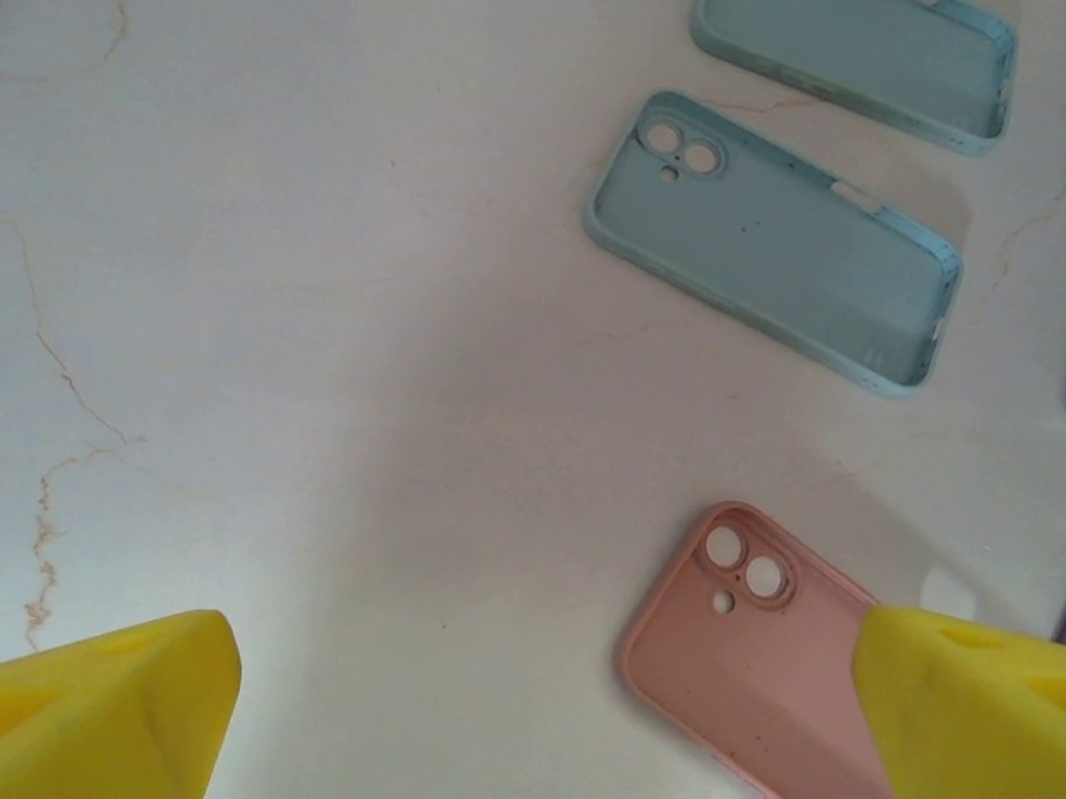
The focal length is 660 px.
### For someone standing in front of the camera and facing it, is the light blue phone case at column 705, row 203 to their right or left?
(A) left (B) right
(A) left

### Could the gripper sweep through the whole right half of the photo and hit the light blue phone case at column 705, row 203?
(A) yes (B) no
(A) yes

